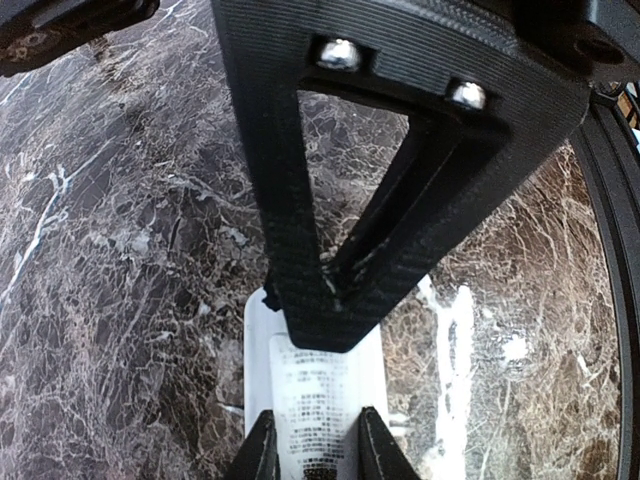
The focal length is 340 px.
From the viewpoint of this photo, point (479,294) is fourteen centimetres away.
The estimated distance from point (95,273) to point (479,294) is eighteen centimetres.
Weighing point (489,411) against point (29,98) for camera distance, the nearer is point (489,411).
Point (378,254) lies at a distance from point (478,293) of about nine centimetres.
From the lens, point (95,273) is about fifteen centimetres away.
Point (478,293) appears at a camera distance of fourteen centimetres.
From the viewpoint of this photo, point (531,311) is thirteen centimetres away.
